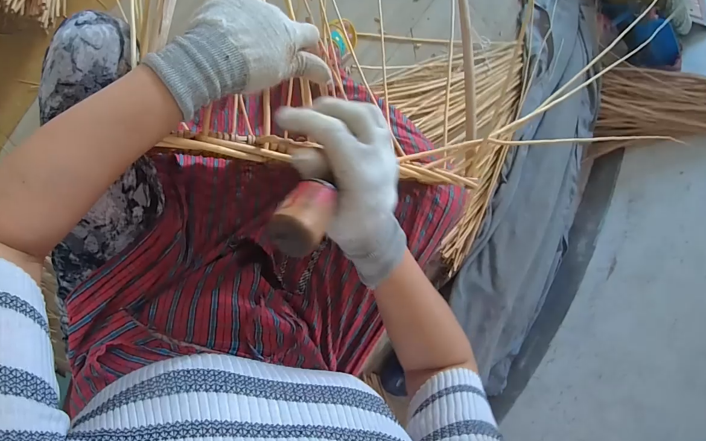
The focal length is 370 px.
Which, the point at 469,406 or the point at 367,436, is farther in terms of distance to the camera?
the point at 469,406

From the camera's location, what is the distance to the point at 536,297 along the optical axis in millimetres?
1332

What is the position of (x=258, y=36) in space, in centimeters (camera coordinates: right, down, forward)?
(-7.2, -14.8, 26.5)

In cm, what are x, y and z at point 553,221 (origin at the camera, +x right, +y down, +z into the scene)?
(75.3, 1.8, 124.3)

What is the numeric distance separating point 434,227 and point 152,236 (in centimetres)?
38.7

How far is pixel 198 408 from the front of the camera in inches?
8.12

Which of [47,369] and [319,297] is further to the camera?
[319,297]

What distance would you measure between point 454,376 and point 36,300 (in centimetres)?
39.8

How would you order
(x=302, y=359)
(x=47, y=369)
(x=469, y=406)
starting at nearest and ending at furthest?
(x=47, y=369)
(x=469, y=406)
(x=302, y=359)

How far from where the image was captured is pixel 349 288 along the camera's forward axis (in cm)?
52.4

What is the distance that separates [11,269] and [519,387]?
5.131 feet

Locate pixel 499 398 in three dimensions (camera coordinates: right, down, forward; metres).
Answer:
(0.615, 0.711, 1.295)

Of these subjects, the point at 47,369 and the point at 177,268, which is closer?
the point at 47,369

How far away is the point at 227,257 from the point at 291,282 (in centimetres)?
9.8

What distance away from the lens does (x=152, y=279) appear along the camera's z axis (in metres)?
0.368

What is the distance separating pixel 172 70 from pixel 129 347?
26.2 cm

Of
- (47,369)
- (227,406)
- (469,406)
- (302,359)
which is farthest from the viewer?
(302,359)

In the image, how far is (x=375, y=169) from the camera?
288mm

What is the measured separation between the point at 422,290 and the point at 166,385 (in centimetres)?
26.3

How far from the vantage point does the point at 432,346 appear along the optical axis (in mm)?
402

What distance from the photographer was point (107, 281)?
0.320 meters

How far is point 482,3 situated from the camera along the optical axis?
1061mm

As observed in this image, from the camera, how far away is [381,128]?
291 millimetres
